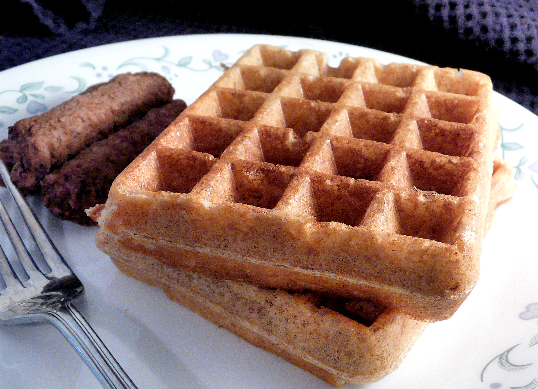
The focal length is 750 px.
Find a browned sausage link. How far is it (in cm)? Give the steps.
Position in the image: (80, 124)
Edges: (11, 171), (163, 77)
Size in the image = √((163 - 11)² + (171 - 77)²) = 179 px
Real size ≈ 7.0 cm
Depth = focal length × real size / size in the image = 750 × 7.0 / 179 = 29.3 cm
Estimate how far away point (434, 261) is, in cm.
21.0
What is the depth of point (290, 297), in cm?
23.5
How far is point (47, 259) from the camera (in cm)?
26.3
